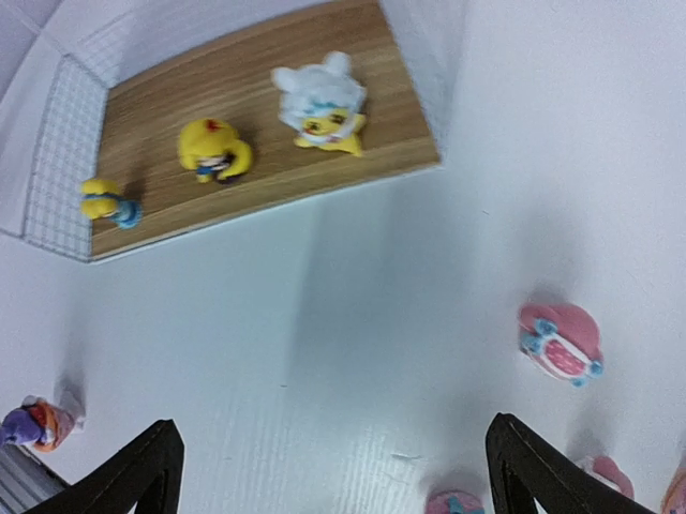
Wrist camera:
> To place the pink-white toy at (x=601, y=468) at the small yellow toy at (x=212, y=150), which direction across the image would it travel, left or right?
left
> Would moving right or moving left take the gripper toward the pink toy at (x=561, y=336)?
right
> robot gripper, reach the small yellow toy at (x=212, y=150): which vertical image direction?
up
